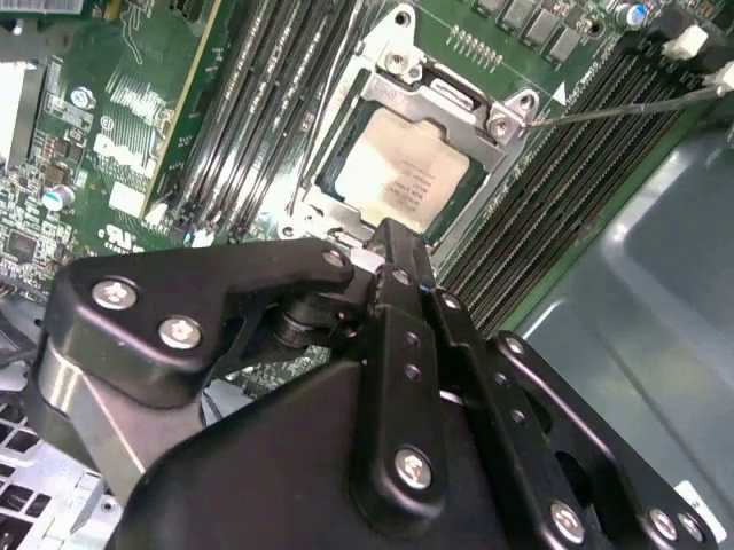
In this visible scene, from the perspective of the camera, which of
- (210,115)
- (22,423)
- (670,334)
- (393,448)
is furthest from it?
(22,423)

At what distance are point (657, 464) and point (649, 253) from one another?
0.08 m

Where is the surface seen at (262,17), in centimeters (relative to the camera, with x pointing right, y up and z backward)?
(-3.7, 9.1, -16.0)

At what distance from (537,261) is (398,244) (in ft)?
0.29

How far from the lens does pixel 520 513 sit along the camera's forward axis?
0.07m

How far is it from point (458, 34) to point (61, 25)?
0.13 metres

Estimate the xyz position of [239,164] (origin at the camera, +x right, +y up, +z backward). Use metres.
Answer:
(-0.051, 0.044, -0.185)

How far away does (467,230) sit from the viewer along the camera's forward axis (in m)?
0.20

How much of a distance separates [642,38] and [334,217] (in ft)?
0.42

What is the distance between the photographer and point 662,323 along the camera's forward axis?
6.11 inches

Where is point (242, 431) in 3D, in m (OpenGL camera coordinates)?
(-0.017, -0.022, -0.063)

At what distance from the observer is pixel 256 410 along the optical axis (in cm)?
6.8

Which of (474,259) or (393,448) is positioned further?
(474,259)

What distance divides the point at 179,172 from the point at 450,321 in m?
0.12

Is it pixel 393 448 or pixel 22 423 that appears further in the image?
pixel 22 423

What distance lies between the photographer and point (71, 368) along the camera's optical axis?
0.07 meters

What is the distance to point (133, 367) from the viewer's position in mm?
64

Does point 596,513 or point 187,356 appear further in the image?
point 596,513

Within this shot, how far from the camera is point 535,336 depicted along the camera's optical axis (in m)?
0.21

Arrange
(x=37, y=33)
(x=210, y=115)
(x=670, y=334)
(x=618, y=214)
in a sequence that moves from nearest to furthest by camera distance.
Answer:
(x=37, y=33) → (x=670, y=334) → (x=210, y=115) → (x=618, y=214)

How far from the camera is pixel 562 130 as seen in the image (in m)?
0.18

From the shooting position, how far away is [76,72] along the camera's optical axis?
170 millimetres

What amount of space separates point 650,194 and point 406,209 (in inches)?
4.07
